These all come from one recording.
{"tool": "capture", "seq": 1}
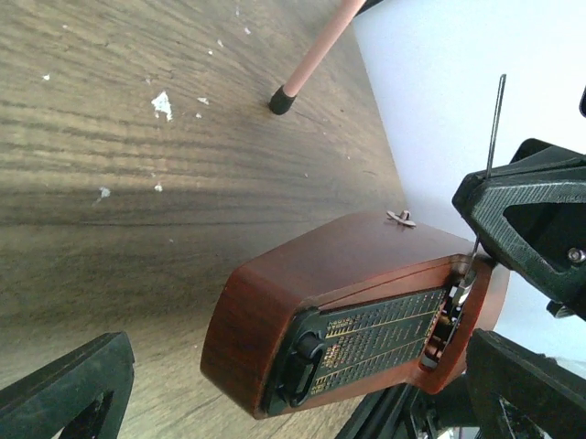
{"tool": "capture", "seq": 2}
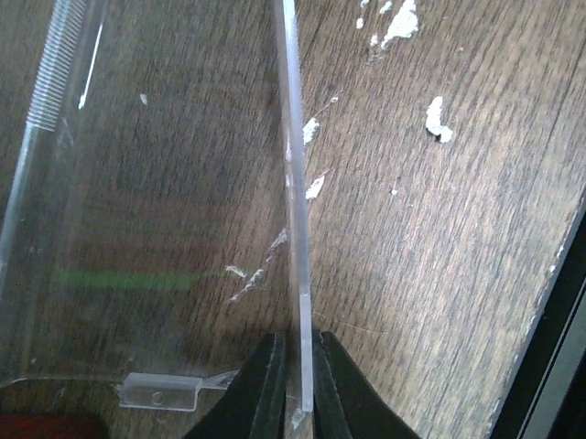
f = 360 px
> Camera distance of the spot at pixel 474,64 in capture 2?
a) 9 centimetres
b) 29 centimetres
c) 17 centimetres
a
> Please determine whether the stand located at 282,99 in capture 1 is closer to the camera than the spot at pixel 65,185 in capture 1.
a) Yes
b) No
b
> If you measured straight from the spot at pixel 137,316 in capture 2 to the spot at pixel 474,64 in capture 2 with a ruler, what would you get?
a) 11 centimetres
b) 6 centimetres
a
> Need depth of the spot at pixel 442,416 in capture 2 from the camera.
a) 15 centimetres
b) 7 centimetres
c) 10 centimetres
c
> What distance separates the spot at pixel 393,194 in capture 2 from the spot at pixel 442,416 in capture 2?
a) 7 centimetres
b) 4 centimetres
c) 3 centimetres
a
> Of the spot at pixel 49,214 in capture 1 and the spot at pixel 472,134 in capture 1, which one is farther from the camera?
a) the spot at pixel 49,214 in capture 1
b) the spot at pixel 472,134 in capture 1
b
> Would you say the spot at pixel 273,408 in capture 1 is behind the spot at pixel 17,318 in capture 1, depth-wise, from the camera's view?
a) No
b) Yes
a
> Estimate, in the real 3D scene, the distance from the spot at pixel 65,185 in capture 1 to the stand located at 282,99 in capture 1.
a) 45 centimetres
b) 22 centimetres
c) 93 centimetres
b
